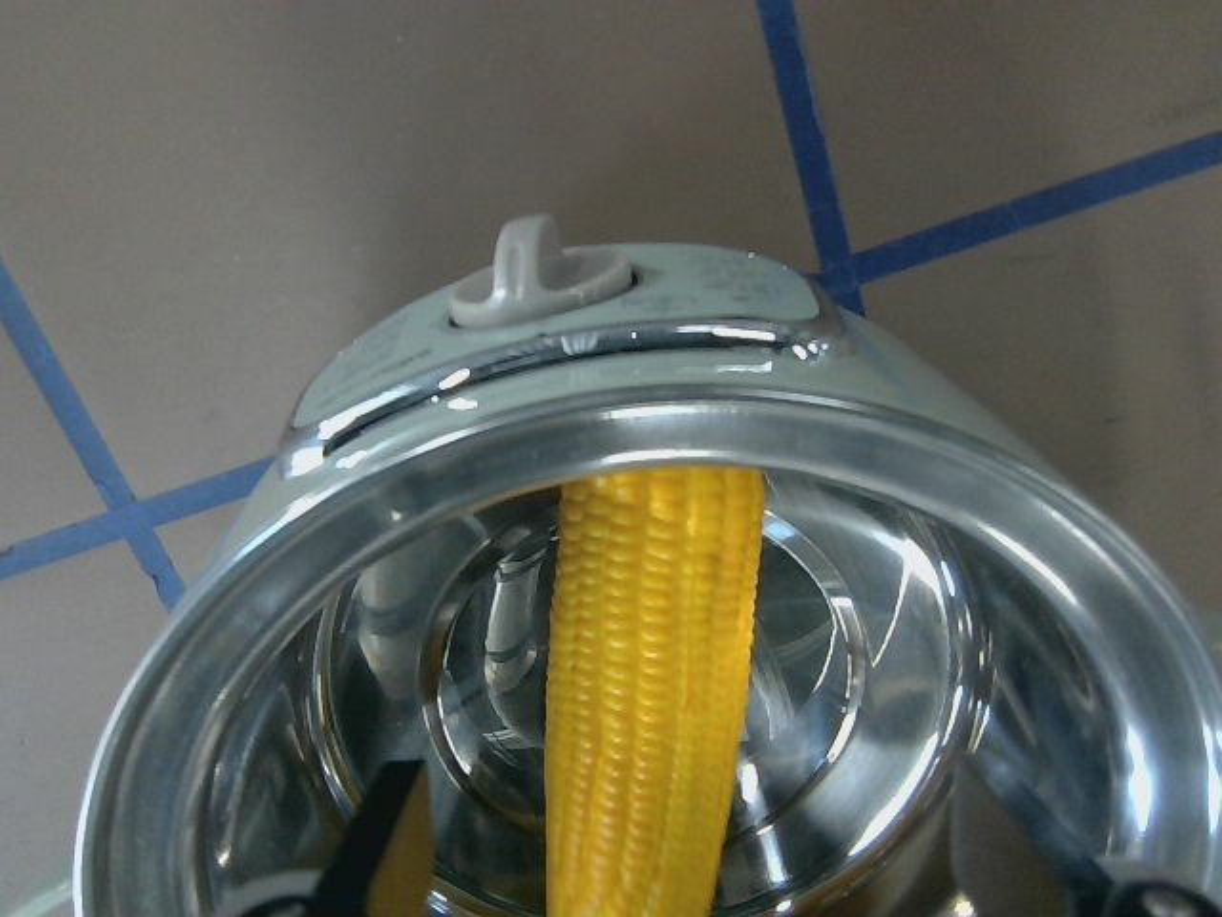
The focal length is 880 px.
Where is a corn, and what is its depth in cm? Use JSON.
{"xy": [659, 543], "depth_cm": 19.9}
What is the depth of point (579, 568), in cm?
21.1
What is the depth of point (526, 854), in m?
0.29
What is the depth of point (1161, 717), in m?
0.17
